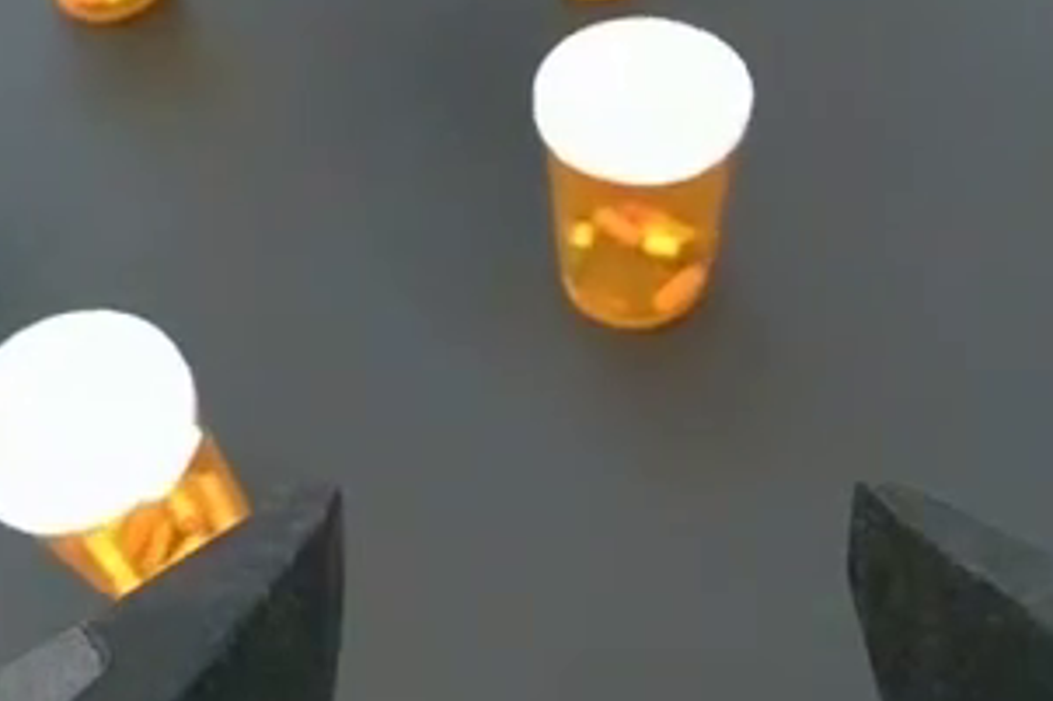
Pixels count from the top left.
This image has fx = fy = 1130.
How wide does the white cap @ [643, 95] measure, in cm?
~4.7cm.

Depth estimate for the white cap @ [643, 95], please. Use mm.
~248mm.

